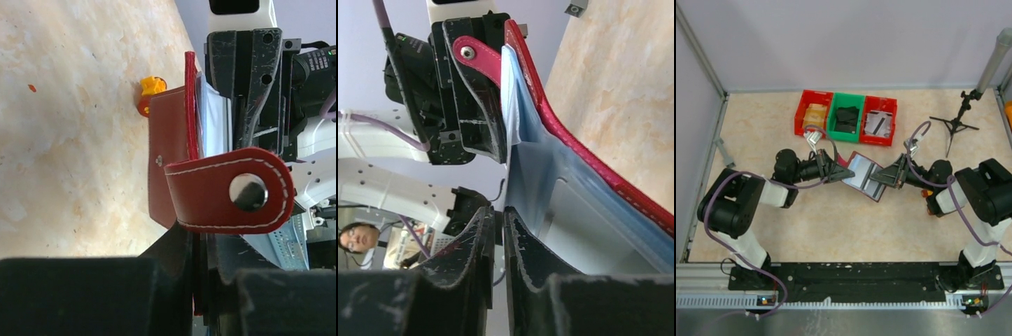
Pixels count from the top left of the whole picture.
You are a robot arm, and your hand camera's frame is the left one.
estimated 3D distance, the spot at <43, 108> to the spot at <112, 68> ... 0.129m.
estimated 3D distance, the spot at <125, 184> to the clasp strap at <226, 189> ... 0.261m.
estimated 3D distance, the spot at <137, 150> to the spot at <11, 212> ... 0.177m.
